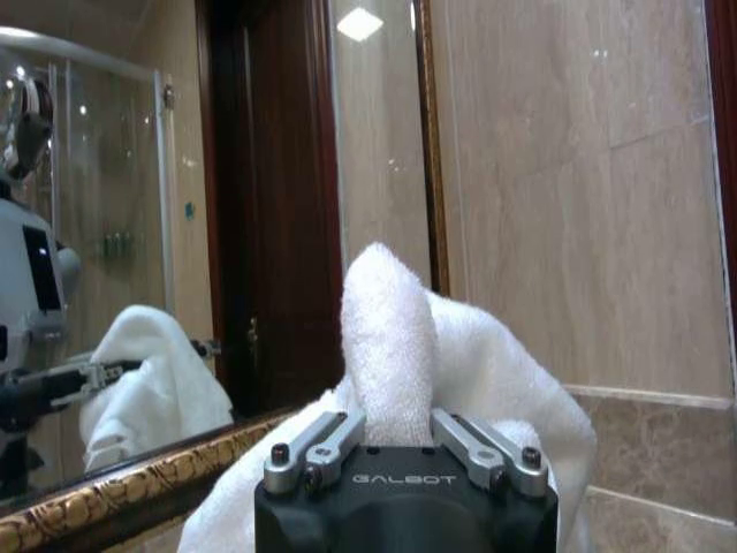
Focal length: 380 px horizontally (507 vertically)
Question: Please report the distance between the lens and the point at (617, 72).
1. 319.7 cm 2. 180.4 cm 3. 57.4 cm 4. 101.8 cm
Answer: 3

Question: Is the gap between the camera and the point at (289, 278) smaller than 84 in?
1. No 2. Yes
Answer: 2

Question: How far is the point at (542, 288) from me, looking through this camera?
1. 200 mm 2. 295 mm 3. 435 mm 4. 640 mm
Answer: 4

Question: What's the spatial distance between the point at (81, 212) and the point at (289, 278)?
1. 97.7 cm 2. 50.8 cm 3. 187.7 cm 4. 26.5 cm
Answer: 1

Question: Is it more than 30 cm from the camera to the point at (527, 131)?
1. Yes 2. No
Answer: 1

